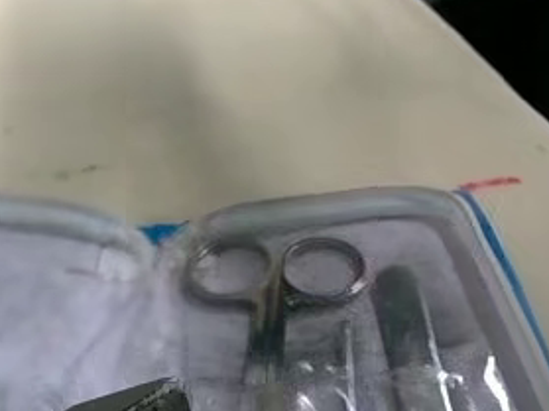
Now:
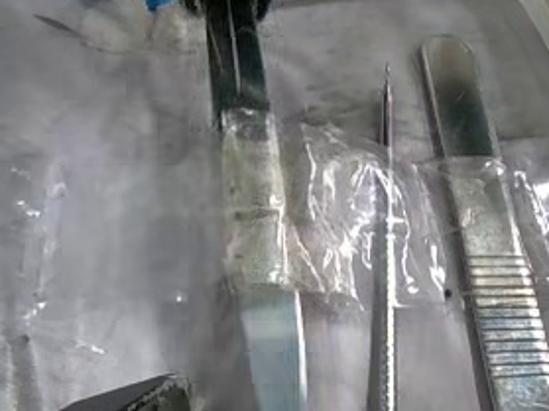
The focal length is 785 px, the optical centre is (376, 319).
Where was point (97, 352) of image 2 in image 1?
out of view
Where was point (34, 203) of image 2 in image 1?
out of view
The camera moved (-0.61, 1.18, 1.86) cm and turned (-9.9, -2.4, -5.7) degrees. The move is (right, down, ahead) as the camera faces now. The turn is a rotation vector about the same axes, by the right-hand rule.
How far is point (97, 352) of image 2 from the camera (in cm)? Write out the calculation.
Match in image 1: out of view, so can't triangulate
Depth ≈ 10.8 cm
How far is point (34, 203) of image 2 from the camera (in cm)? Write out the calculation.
Match in image 1: out of view, so can't triangulate
Depth ≈ 12.3 cm
